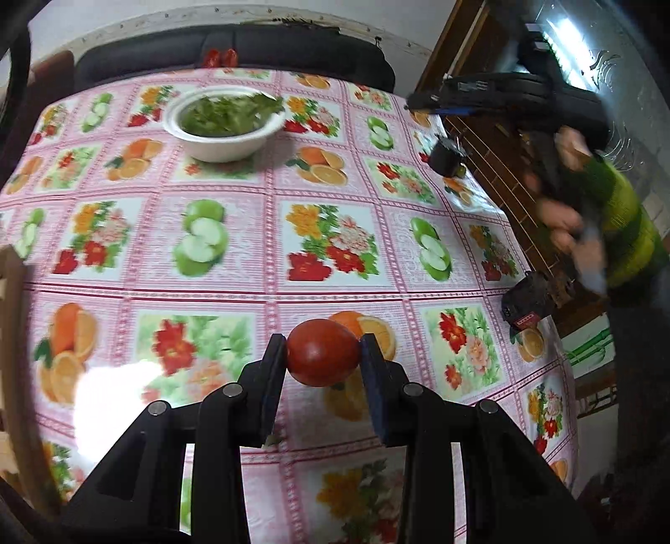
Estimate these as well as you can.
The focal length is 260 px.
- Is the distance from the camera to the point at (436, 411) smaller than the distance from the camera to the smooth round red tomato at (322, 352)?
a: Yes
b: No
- a
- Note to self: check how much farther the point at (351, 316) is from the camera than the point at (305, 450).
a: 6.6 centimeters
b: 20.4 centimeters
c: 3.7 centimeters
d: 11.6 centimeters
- a
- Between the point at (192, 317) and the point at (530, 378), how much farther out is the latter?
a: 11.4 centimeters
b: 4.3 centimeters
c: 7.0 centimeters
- b
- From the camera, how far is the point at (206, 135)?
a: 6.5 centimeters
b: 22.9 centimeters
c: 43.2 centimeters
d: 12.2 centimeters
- b
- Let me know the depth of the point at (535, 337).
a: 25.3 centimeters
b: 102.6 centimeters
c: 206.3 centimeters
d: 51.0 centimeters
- a
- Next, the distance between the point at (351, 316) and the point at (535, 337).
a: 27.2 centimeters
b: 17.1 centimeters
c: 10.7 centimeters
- a
